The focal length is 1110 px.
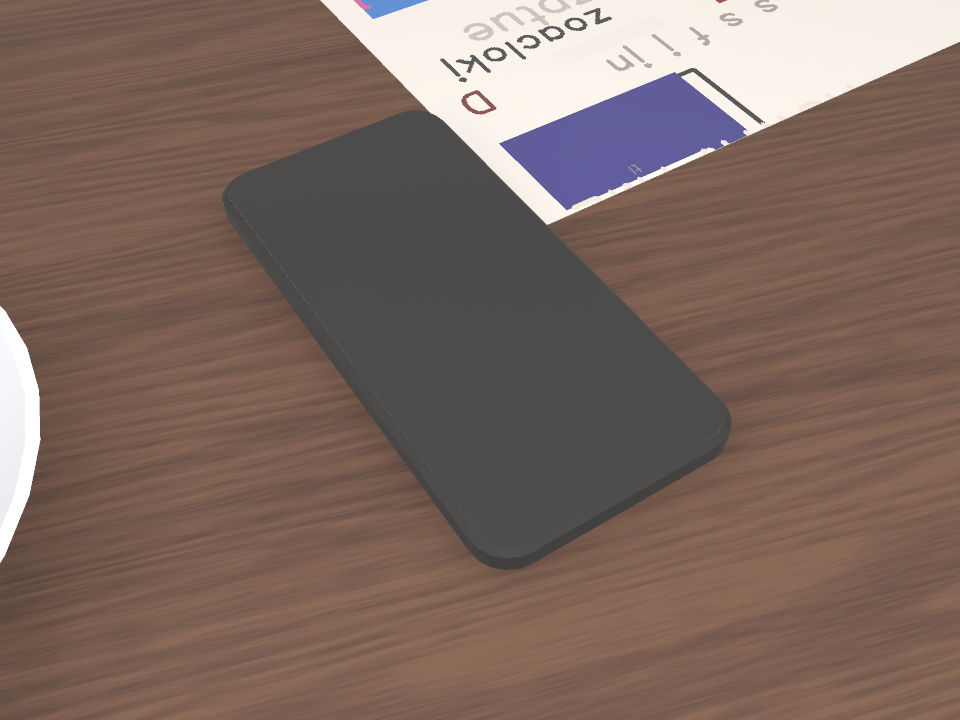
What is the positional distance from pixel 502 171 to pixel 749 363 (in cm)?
9.5

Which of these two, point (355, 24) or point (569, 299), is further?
point (355, 24)

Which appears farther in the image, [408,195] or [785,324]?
[408,195]

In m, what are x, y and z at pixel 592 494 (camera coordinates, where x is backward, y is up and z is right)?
(-0.243, -0.029, 0.025)

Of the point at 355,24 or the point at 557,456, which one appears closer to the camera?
the point at 557,456

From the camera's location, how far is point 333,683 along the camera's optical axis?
0.224 m

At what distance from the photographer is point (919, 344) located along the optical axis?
28.2 cm

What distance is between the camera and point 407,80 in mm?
354

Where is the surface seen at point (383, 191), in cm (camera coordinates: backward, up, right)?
(-30.8, 4.7, -2.7)

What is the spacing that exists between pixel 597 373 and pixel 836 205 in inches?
3.96

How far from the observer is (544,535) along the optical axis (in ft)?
0.777

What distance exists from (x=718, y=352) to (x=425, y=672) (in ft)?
0.364

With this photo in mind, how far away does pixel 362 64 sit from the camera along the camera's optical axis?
360 mm

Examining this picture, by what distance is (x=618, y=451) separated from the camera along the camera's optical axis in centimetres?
25.0

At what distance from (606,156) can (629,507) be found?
124mm

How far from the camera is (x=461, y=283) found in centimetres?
28.5

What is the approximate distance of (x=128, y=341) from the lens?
28.3 cm
